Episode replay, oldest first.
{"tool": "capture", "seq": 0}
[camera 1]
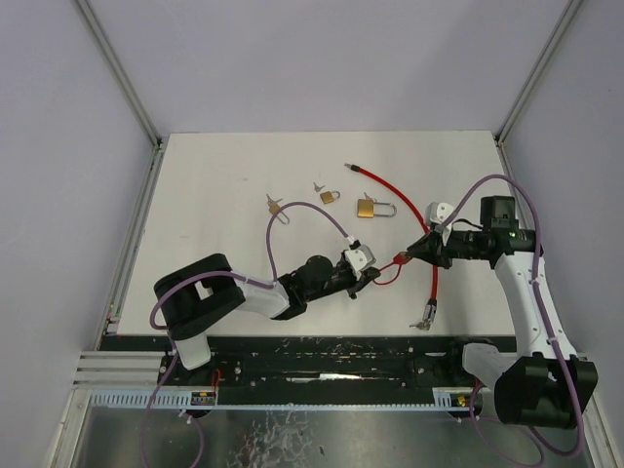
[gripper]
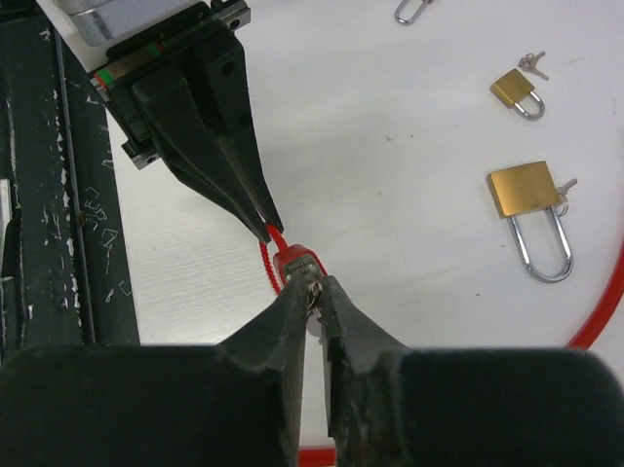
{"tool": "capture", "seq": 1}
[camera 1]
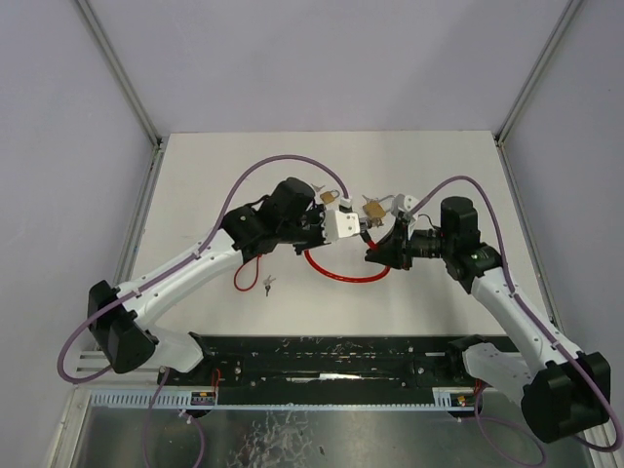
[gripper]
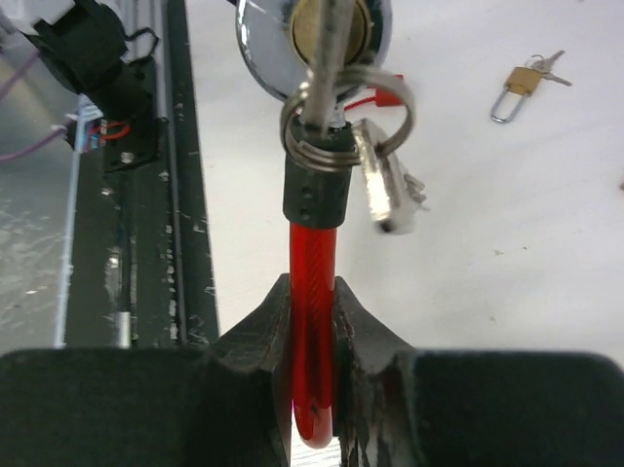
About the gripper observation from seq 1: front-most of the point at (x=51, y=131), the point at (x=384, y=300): the point at (x=384, y=300)
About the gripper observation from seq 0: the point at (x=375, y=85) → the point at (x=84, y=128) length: 12.0 inches
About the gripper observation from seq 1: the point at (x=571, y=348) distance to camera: 11.7 inches
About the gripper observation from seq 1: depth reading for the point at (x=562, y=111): 15.5 inches
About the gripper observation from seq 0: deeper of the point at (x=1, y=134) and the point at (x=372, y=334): the point at (x=1, y=134)
